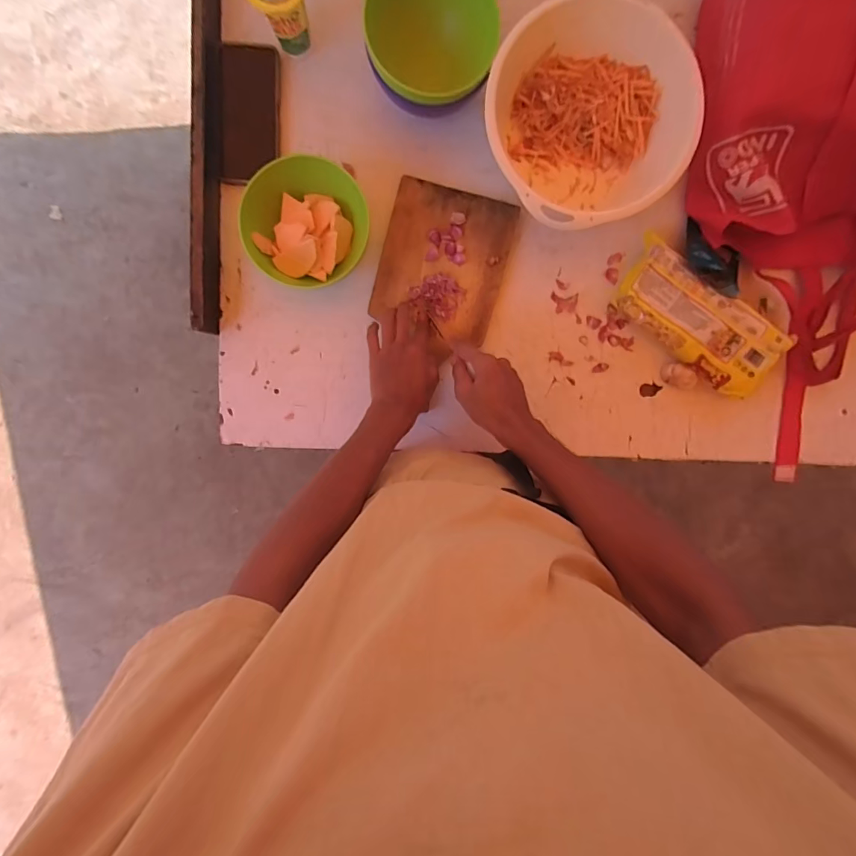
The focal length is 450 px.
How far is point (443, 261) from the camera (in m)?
0.59
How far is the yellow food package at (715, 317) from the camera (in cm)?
59.9
